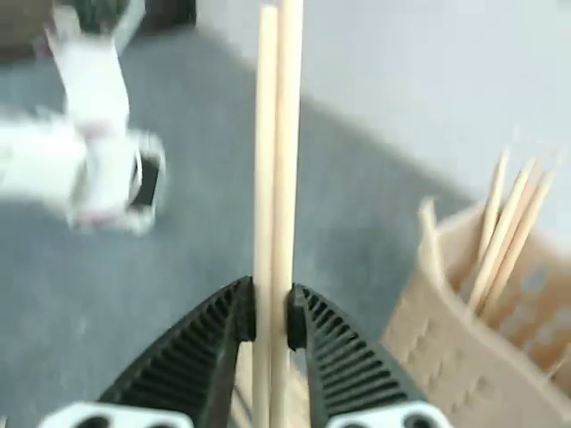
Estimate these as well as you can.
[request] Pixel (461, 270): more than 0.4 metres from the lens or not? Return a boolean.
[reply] false
